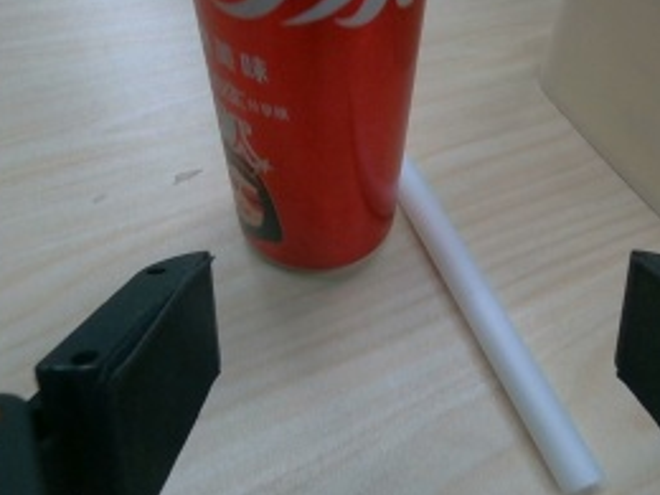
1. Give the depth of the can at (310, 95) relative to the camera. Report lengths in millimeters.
~129 millimeters
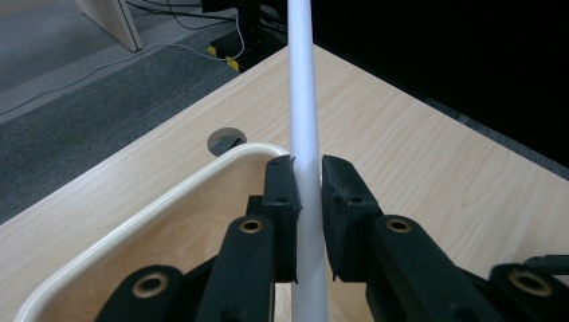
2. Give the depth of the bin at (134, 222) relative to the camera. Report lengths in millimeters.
~147 millimeters
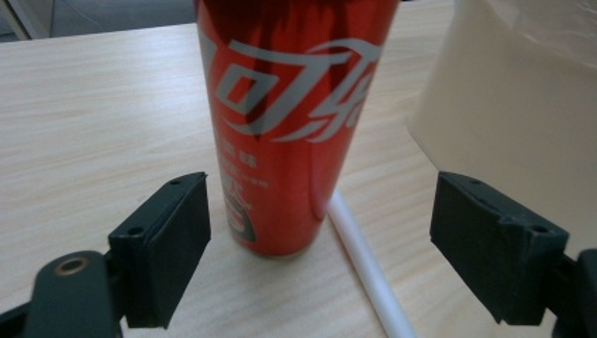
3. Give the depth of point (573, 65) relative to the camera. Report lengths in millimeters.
~128 millimeters
